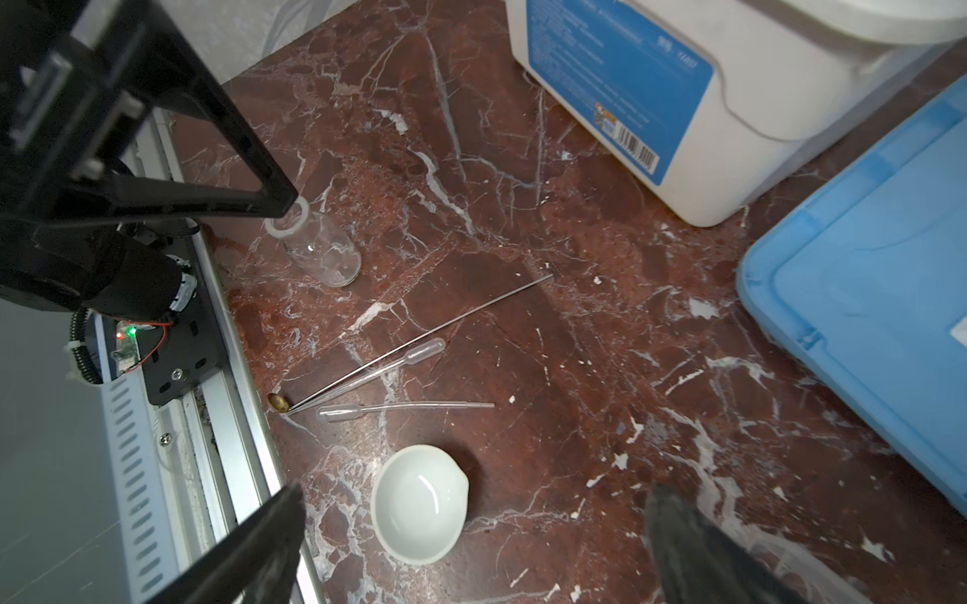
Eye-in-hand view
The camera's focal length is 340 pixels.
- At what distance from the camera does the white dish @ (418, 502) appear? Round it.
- 0.24 meters
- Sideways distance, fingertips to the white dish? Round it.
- Left by 0.03 meters
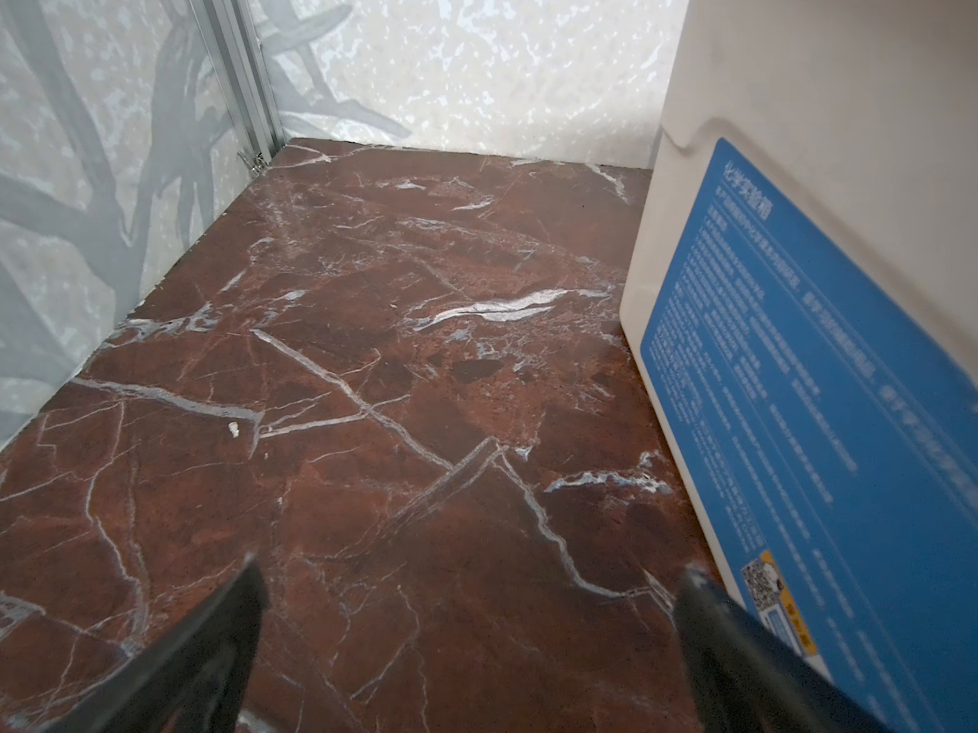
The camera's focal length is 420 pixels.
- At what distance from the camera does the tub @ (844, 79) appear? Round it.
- 0.09 meters
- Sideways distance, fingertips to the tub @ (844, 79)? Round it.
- Right by 0.09 meters
